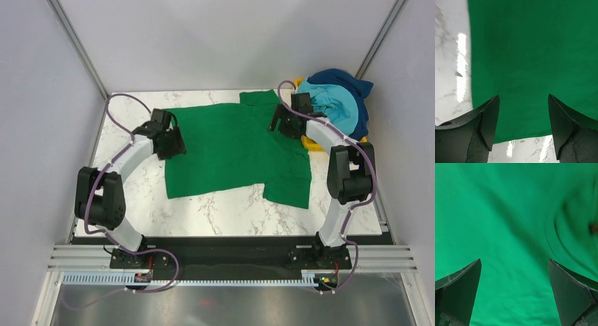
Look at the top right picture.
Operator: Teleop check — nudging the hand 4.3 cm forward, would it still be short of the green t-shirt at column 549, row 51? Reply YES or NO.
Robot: YES.
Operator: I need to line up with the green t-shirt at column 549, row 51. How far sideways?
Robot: 4.5 cm right.
